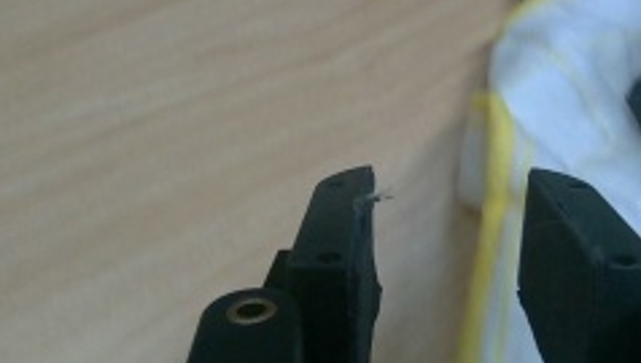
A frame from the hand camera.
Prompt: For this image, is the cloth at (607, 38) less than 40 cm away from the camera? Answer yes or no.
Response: Yes.

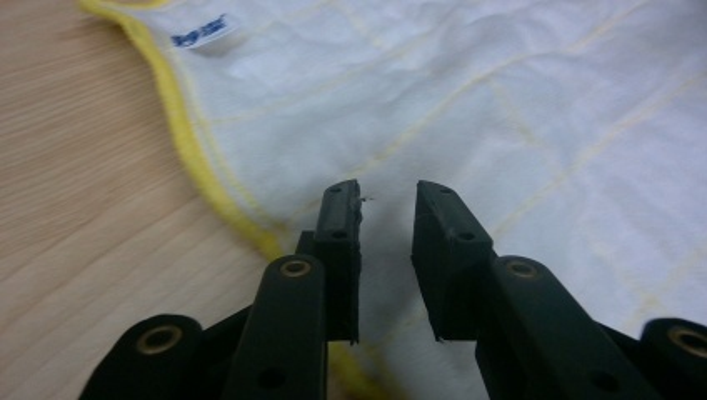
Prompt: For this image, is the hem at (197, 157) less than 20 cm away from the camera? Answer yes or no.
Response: Yes.

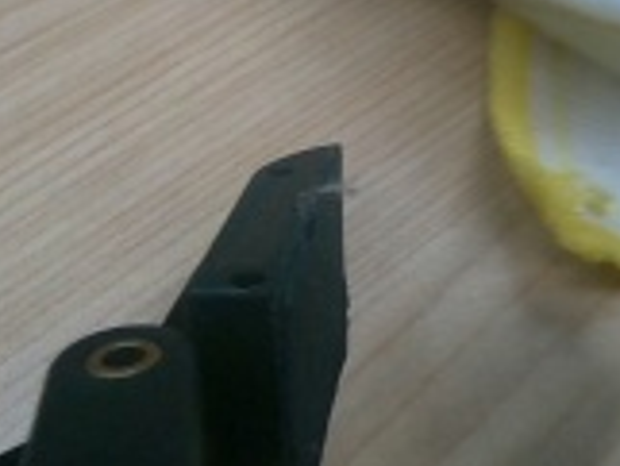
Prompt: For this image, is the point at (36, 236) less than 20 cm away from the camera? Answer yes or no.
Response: Yes.

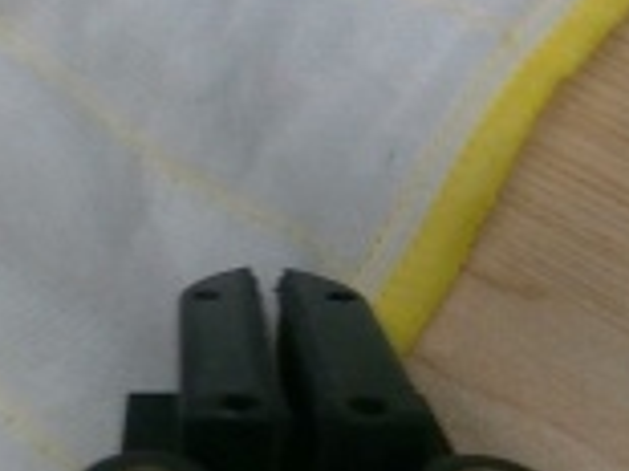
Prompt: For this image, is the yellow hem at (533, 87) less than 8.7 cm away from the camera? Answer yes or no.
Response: No.

